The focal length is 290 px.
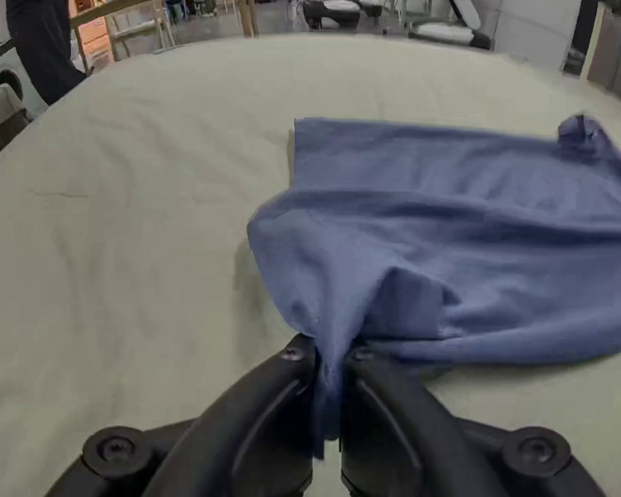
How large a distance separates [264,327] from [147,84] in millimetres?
655

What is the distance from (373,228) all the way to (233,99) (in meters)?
0.367

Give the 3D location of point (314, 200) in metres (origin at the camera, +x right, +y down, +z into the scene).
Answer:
(0.003, -0.036, 0.216)

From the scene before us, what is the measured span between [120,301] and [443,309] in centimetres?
23.4

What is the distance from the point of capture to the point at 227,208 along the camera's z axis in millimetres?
261

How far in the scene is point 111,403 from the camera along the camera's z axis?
15.0 centimetres

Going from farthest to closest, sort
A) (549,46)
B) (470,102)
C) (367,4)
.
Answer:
(367,4), (549,46), (470,102)

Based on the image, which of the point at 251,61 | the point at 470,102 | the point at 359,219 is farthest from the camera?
the point at 251,61

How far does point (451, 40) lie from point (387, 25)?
69.44 inches

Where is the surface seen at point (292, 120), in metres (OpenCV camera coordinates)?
(-0.026, -0.175, 0.365)

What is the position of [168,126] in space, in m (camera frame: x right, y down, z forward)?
(-0.219, -0.178, 0.374)

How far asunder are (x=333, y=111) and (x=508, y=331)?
14.10 inches

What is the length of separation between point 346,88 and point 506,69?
62.6cm

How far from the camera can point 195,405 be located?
0.157 m

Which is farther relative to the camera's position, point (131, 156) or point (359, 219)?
point (131, 156)

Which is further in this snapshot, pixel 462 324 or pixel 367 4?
pixel 367 4

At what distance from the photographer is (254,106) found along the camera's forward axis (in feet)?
1.302

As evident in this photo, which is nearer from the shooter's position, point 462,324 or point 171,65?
point 462,324

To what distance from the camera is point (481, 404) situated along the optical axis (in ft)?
0.483

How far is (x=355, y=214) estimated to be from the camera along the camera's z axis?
8.24 inches

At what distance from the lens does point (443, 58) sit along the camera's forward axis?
620 mm

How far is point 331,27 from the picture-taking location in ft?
9.024

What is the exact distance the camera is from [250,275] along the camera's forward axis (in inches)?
8.50
